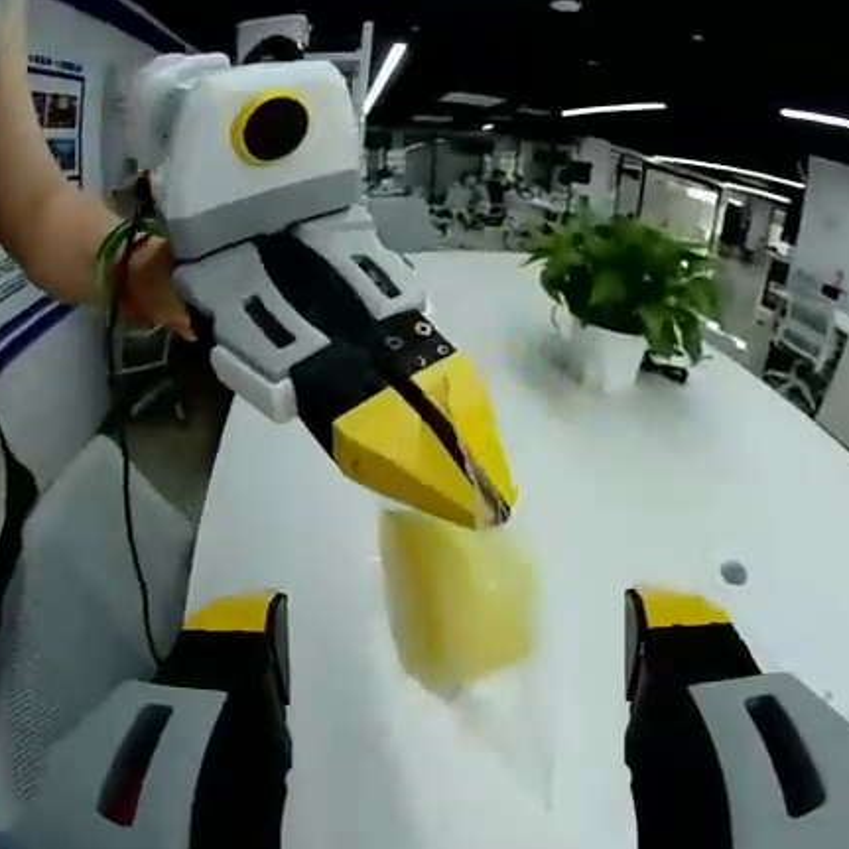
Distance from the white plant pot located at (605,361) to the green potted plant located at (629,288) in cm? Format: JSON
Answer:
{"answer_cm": 14.6}
